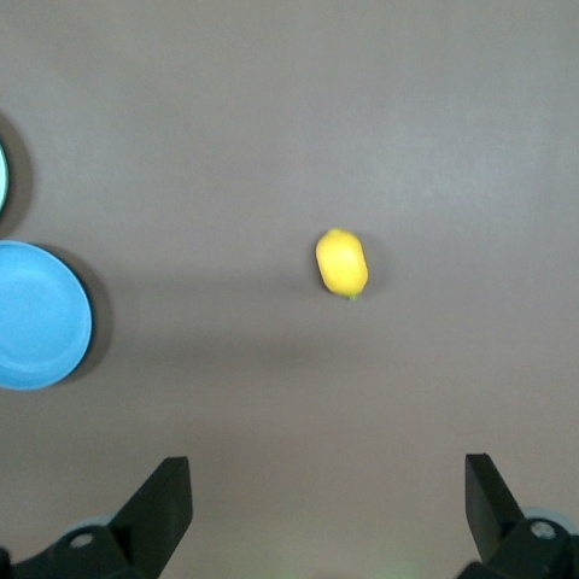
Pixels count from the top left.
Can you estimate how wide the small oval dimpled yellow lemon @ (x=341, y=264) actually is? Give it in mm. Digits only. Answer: 55
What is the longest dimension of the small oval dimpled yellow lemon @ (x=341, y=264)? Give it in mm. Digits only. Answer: 87
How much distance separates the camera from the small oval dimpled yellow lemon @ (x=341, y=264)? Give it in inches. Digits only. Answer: 21.8
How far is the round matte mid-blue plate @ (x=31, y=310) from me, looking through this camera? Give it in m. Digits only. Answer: 0.620
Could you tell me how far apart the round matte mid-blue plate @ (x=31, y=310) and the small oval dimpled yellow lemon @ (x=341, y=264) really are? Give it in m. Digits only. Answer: 0.428
